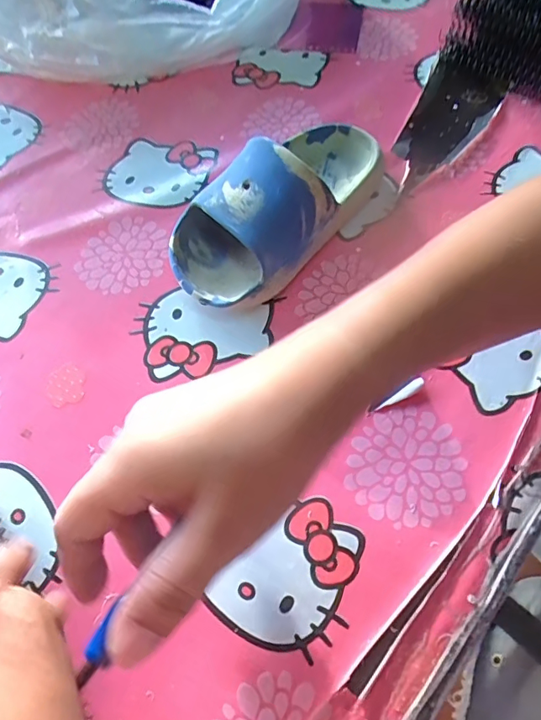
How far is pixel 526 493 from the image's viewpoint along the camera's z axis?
0.250 meters

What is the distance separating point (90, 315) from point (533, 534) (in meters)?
0.288

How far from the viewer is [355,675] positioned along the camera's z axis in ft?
0.713

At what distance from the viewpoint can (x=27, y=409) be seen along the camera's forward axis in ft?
0.942

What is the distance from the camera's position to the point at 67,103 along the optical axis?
416 mm

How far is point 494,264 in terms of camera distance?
0.194m

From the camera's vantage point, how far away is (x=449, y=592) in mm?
231

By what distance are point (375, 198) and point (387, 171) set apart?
2.9cm

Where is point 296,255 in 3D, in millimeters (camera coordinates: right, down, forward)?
(17, -66, 301)

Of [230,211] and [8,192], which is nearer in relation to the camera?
[230,211]

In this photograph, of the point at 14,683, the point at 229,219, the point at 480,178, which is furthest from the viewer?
the point at 480,178

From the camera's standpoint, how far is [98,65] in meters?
0.386

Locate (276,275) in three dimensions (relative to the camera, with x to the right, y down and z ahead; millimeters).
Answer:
(4, -52, 296)

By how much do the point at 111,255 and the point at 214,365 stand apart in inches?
4.65

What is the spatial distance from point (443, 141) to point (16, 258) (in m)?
0.333

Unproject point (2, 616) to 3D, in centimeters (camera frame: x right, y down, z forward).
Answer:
(-6.0, 5.8, 10.7)

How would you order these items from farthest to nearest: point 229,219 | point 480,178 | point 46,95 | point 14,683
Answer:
1. point 46,95
2. point 480,178
3. point 229,219
4. point 14,683

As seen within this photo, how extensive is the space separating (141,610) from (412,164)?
1.146ft

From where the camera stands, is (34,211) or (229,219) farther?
(34,211)

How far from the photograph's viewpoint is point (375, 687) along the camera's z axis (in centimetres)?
21.5

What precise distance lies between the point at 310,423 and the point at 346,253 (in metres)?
0.199

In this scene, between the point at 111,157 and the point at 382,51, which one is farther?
the point at 382,51

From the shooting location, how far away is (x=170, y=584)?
0.155 metres
